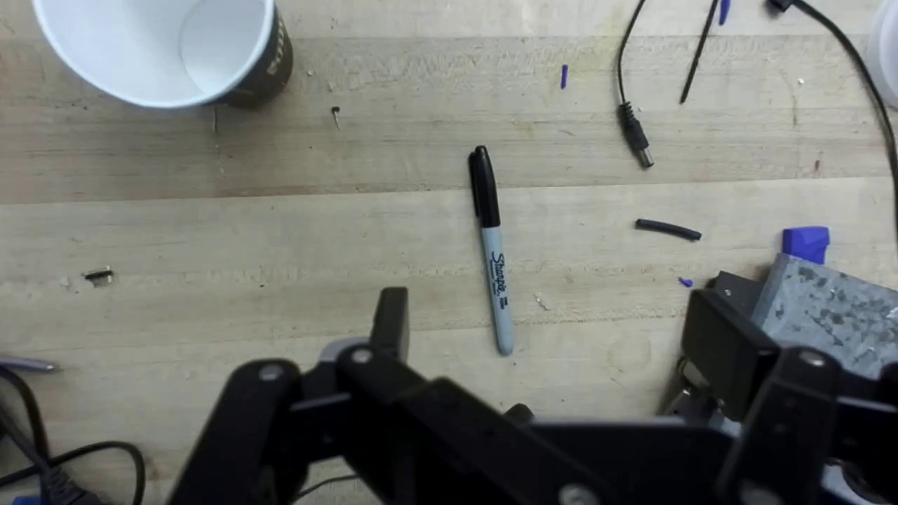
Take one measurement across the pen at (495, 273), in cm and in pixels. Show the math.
Real size ≈ 13.8 cm
Endpoints: (477, 146), (507, 356)
Apparent size = √((507 - 477)² + (356 - 146)²) = 212 px
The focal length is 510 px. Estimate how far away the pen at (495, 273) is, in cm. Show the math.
Depth = focal length · real size / apparent size = 510 · 13.8 / 212 = 33.2 cm
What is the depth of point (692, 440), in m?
0.092
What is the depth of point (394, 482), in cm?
9.9
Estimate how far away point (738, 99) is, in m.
0.336
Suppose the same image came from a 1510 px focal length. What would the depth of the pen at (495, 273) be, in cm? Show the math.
Depth = focal length · real size / apparent size = 1510 · 13.8 / 212 = 98.3 cm
